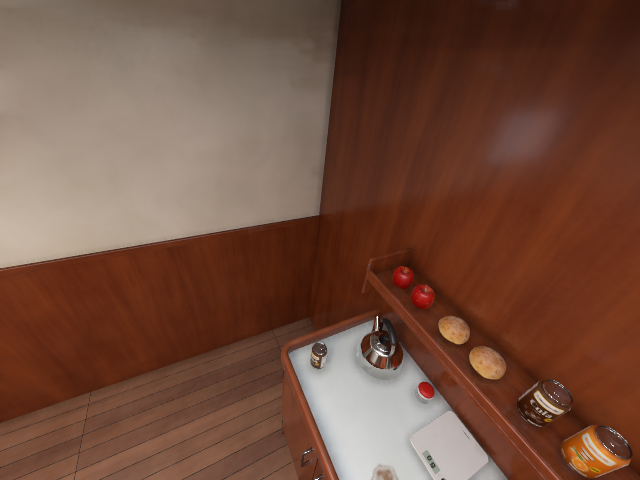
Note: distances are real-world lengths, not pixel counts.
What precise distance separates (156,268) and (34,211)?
1.767 ft

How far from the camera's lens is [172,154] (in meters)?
1.178

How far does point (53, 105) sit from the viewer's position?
0.927m

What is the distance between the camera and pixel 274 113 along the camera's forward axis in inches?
50.16

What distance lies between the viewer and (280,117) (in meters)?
1.297

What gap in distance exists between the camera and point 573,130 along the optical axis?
1.798 feet

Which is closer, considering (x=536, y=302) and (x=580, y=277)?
(x=580, y=277)

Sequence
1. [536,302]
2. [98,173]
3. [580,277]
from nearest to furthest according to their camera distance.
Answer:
[580,277] < [536,302] < [98,173]

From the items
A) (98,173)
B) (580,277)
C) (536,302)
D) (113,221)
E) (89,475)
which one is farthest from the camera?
(89,475)

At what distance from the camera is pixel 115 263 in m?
1.329

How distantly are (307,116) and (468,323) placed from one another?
119.0cm

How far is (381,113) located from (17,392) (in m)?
2.477

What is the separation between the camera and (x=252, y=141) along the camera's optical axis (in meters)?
1.302

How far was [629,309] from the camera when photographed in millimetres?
524

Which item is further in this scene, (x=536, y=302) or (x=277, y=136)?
(x=277, y=136)

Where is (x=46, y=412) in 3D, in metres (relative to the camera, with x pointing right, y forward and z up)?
(-1.716, 1.618, -1.082)

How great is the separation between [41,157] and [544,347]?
1789 millimetres

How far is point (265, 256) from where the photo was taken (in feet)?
5.738

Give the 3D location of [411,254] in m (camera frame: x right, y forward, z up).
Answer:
(0.372, 1.047, -0.059)

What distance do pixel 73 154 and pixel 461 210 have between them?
1.463 m

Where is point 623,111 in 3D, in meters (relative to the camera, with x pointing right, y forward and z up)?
(0.567, 0.482, 0.240)

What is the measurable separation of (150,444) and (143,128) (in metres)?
1.768
